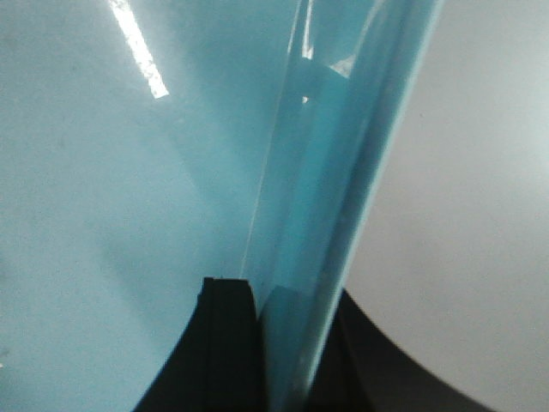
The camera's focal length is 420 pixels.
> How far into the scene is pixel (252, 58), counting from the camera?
Approx. 16.4 cm.
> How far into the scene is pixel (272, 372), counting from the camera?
Approx. 7.9 cm.
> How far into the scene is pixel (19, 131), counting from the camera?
Approx. 16.5 cm.
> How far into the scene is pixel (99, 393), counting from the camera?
Approx. 20.6 cm.
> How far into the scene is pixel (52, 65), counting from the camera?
Approx. 15.9 cm.
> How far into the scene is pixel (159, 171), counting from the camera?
Approx. 17.4 cm.
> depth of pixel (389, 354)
Approx. 7.4 cm.
